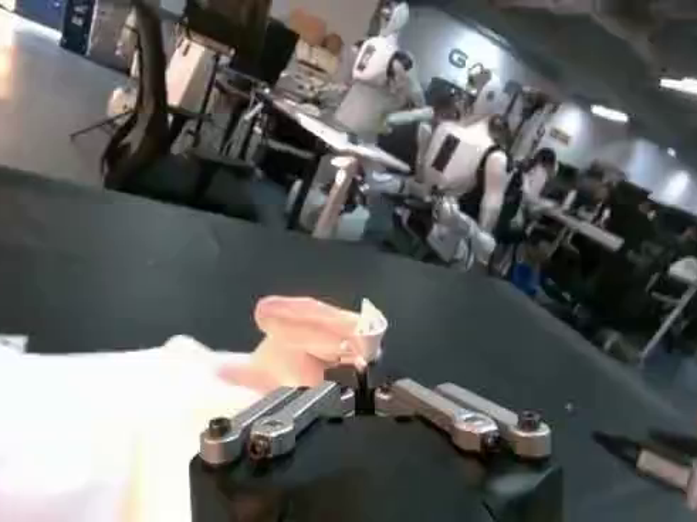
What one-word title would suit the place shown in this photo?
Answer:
Workshop
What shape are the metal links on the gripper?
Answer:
They are straight, narrow bars with rounded ends.
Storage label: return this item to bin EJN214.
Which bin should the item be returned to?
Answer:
Bin EJN214
Range to the point near (14, 424)? I need it in feet. Leave out the unit.
Answer:
0.8
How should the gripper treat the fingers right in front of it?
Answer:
Gently, without pinching them.
Please report the distance between the lens and the spot at pixel (555, 24). I need it in feet. Leave out the unit.
Answer:
19.8
